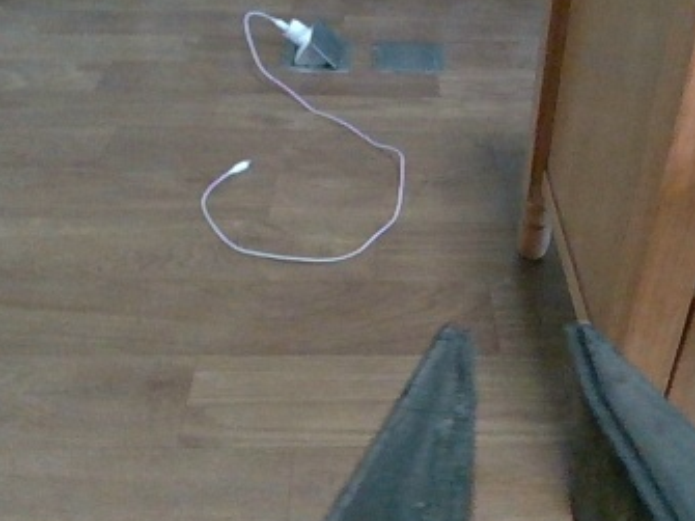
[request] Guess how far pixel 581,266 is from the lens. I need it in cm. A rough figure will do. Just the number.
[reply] 71
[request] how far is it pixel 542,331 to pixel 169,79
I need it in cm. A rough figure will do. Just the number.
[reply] 81
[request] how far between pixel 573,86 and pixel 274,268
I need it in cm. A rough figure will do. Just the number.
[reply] 42
